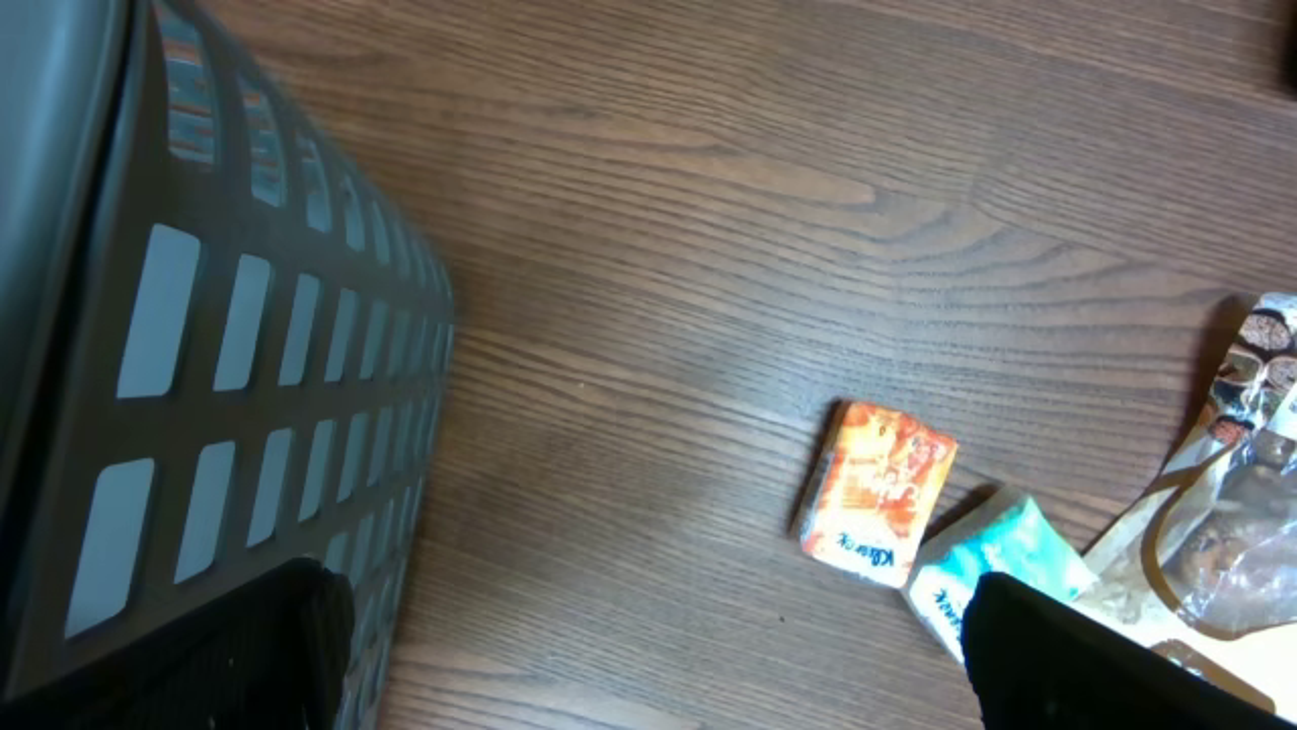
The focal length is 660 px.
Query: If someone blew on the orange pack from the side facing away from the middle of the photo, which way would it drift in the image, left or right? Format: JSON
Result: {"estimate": "left"}
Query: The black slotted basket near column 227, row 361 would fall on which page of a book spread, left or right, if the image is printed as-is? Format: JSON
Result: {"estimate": "left"}
